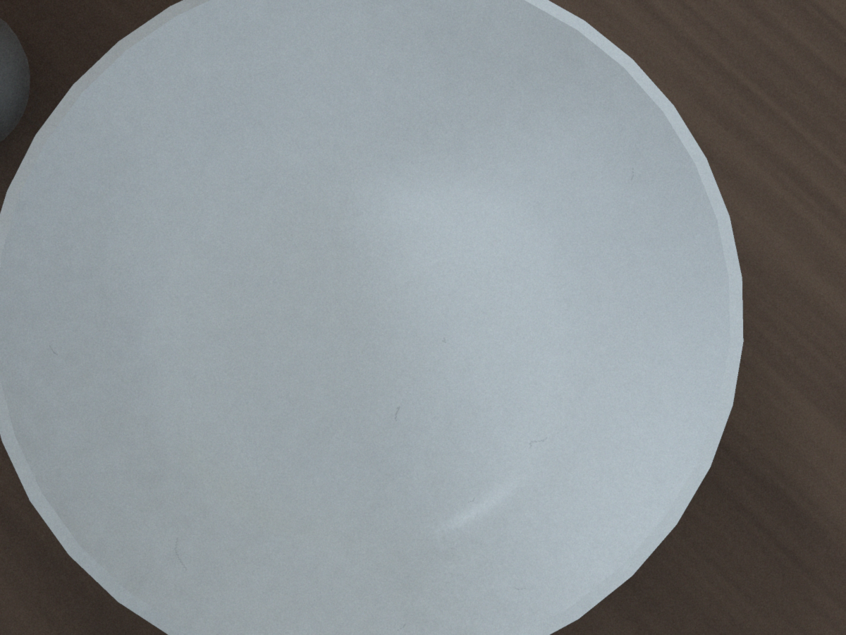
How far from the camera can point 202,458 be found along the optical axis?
404 mm

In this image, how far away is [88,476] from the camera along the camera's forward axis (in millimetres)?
383

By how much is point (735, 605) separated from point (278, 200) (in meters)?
0.149

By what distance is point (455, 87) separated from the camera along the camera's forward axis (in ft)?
1.378

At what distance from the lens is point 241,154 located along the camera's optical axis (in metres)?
0.422

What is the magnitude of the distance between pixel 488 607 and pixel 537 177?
11.0cm

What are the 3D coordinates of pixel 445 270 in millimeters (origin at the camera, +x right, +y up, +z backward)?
(6, 12, -420)

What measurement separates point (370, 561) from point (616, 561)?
2.39 inches

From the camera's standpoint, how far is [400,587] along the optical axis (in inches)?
15.22

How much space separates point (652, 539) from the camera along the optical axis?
14.40 inches

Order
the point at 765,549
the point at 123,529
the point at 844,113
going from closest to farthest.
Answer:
1. the point at 123,529
2. the point at 765,549
3. the point at 844,113

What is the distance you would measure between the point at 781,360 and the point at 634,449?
0.052 m

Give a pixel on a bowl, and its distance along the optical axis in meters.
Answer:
(364, 318), 0.416 meters

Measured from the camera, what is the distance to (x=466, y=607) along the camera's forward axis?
1.238 ft

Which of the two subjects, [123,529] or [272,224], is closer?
[123,529]

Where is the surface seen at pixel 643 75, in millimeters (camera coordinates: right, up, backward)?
(52, 57, -397)

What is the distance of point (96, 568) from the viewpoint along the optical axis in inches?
14.31

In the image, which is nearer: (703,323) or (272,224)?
(703,323)
